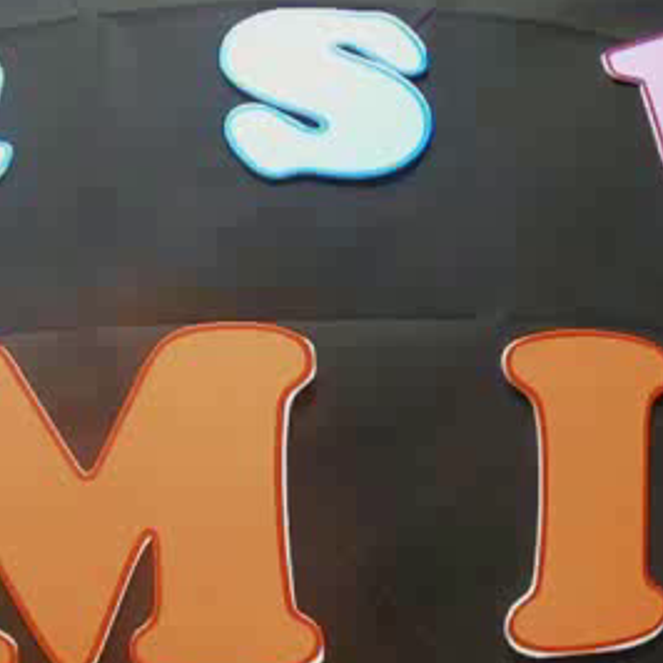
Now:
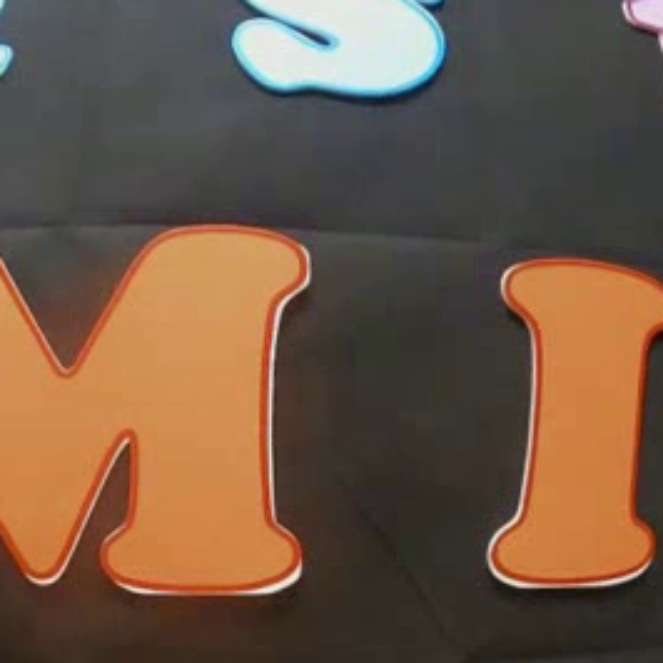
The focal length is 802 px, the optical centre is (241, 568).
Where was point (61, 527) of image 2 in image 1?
[90, 624]
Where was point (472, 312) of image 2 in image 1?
[475, 391]
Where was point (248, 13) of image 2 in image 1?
[238, 98]
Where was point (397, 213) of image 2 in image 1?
[396, 295]
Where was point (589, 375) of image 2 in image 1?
[594, 444]
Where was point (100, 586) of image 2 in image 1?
out of view
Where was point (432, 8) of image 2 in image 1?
[416, 80]
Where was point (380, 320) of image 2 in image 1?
[386, 405]
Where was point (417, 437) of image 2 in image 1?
[429, 517]
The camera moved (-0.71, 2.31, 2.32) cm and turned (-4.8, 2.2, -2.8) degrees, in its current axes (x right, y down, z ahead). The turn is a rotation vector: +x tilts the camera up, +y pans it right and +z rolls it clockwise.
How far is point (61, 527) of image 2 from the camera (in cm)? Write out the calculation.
In image 1: (90, 624)
Lens distortion: too large to triangulate
Estimated depth ≈ 57.5 cm
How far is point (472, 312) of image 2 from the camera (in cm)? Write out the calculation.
In image 1: (475, 391)
Lens distortion: too large to triangulate
Estimated depth ≈ 58.2 cm
